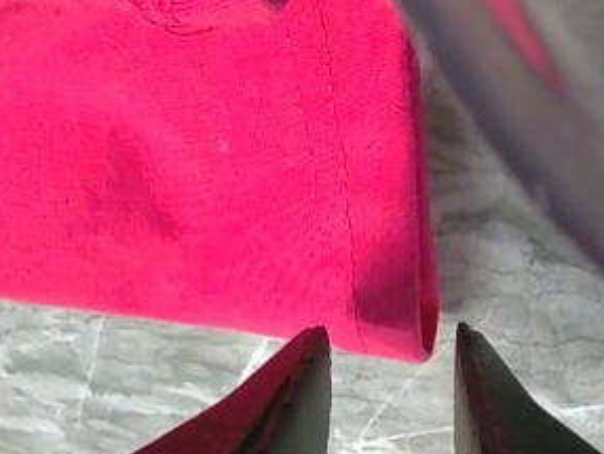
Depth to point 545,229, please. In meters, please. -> Approximately 0.149 m.
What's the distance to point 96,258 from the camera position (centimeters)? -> Approximately 18.2 cm.
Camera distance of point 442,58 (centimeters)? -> Approximately 13.1 cm.
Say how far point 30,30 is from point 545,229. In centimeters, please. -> Approximately 9.7 cm.
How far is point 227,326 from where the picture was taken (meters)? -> Approximately 0.184 m.
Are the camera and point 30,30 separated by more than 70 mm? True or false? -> True.
